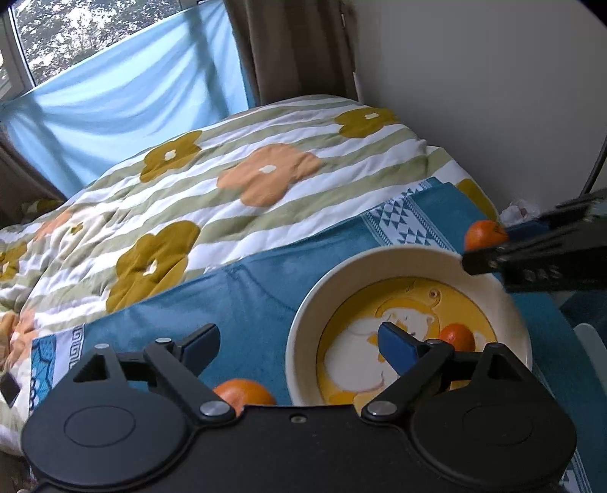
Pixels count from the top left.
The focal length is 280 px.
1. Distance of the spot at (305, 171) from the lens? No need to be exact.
76 cm
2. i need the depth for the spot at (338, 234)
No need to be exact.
33 cm
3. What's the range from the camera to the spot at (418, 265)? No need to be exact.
26 cm
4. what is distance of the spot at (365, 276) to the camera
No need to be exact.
26 cm
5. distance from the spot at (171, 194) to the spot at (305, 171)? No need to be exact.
42 cm
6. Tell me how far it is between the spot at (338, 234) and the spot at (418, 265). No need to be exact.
11 cm
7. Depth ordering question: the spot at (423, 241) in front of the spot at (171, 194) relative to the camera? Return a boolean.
true
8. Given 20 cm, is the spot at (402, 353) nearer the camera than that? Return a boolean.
true
